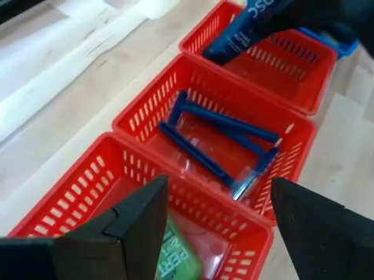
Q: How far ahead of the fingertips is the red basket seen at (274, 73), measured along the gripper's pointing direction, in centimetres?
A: About 25.0 cm, forward only.
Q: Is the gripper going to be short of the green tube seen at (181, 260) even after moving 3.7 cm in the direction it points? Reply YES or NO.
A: YES.
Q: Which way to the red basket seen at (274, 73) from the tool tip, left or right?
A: I'd say right.
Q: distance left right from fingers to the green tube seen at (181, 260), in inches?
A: 0.9 in left.
